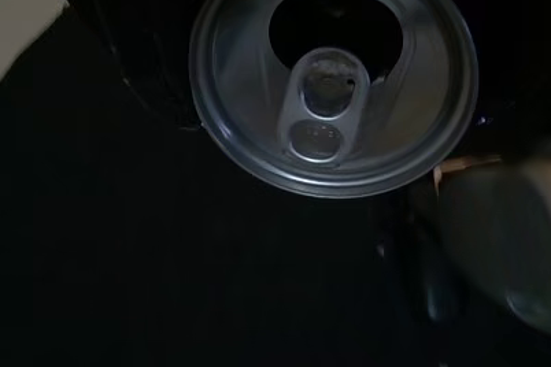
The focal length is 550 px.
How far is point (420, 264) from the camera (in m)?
0.595
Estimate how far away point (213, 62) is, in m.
0.087
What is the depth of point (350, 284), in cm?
59.6
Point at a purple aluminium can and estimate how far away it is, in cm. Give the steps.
Location: (333, 70)
Edge pixels: (196, 21), (468, 21)
Span in pixels = 468 - 196 = 272 px
Actual span ≈ 4.0 cm
Depth = focal length · actual span / span in pixels = 550 · 4.0 / 272 = 8.1 cm
